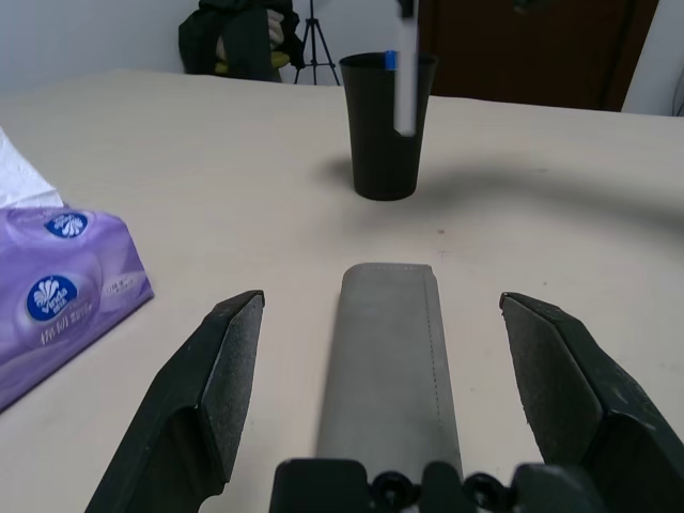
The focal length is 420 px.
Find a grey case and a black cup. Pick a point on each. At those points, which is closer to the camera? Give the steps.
Grey case: pixel (388, 419), depth ~ 17.2 cm
Black cup: pixel (386, 157), depth ~ 35.9 cm
Compare the depths: 17.2 < 35.9
Answer: grey case
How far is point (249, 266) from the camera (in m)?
0.308
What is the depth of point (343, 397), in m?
0.182
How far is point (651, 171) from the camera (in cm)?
41.7
